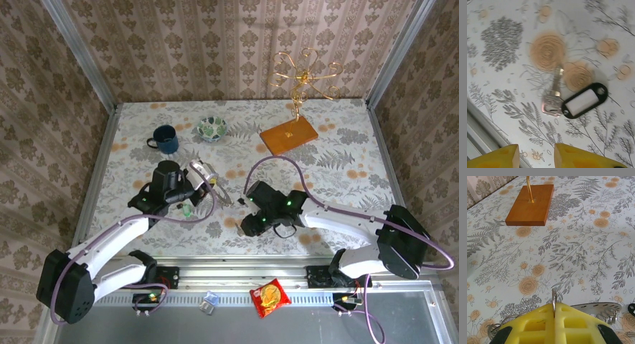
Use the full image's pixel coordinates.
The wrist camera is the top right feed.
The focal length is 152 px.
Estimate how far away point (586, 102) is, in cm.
14.9
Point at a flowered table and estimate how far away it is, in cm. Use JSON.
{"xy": [503, 39], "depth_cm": 17.9}
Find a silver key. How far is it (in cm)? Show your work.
Location: (552, 97)
Opposite edges: (551, 114), (555, 68)
Apparent size = √((555 − 551)² + (114 − 68)²) = 46 px
True size ≈ 5.0 cm
Depth = focal length × true size / apparent size = 152 × 5.0 / 46 = 16.5 cm
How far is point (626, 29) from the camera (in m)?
0.133
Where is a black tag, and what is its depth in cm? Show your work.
Location: (584, 100)
Opposite edges: (563, 112), (606, 88)
Apparent size = √((606 − 563)² + (112 − 88)²) = 49 px
True size ≈ 4.8 cm
Depth = focal length × true size / apparent size = 152 × 4.8 / 49 = 14.9 cm
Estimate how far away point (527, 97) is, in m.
0.173
